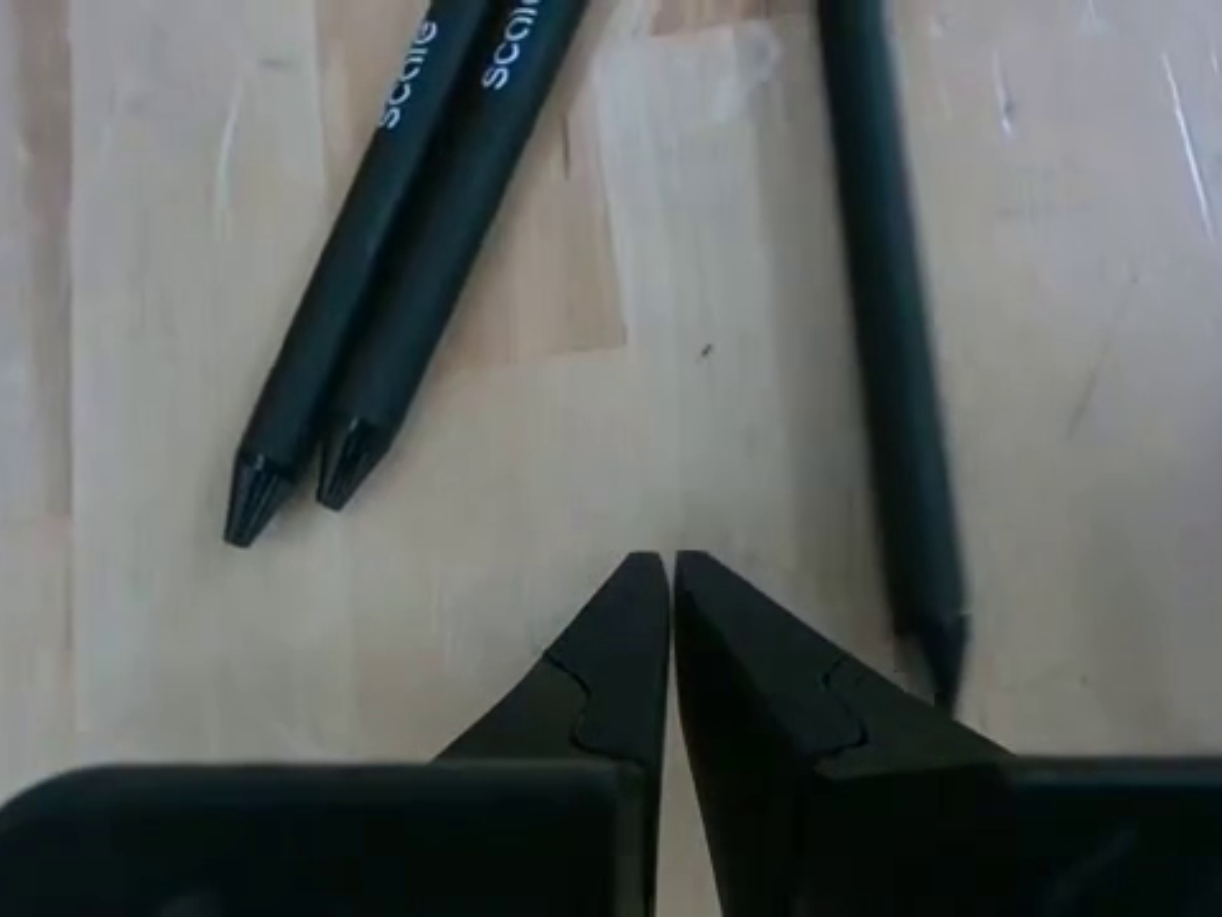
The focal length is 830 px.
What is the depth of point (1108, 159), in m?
0.115
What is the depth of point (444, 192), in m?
0.118
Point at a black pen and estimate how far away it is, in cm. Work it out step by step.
Location: (474, 164)
Edges: (407, 231), (474, 261)
Apparent span = sqrt((474 - 407)**2 + (261 - 231)**2) = 73 px
Real span ~ 1.0 cm
Depth = focal length * real span / apparent span = 830 * 1.0 / 73 = 11.4 cm
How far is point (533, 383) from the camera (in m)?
0.120
